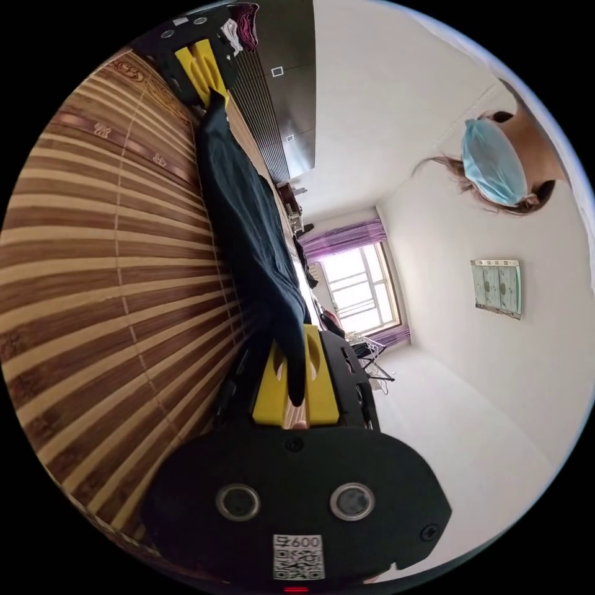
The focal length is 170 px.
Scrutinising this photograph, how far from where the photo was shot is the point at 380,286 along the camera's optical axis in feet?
17.165

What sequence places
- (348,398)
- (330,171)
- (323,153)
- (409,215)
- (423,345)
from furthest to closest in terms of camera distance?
(423,345)
(409,215)
(330,171)
(323,153)
(348,398)

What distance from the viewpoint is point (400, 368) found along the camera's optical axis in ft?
14.005

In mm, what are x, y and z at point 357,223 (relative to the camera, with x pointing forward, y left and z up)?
(4720, -1877, 2417)

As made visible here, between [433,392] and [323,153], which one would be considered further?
[433,392]

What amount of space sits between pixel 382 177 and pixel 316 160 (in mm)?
1880

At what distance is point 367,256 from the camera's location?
16.681 feet

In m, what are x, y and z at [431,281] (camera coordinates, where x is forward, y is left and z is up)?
(3.381, -3.254, 0.550)

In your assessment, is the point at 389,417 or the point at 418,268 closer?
the point at 389,417

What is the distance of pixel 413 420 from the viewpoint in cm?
262.2

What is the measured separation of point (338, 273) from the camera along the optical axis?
524.9 centimetres

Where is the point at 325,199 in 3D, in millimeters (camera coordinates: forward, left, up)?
(3522, -705, 2381)

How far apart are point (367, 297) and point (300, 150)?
15.171 ft

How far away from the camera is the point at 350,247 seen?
4838mm

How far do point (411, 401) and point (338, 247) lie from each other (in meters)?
4.472

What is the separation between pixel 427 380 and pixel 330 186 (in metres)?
4.966

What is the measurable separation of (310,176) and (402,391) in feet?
16.384

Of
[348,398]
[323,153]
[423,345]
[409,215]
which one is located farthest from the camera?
[423,345]

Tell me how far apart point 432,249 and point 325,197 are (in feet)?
8.699

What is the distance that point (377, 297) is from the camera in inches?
208.48

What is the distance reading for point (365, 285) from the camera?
17.255 ft

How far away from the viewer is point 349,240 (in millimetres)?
4811

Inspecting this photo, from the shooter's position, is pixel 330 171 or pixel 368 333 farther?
pixel 368 333
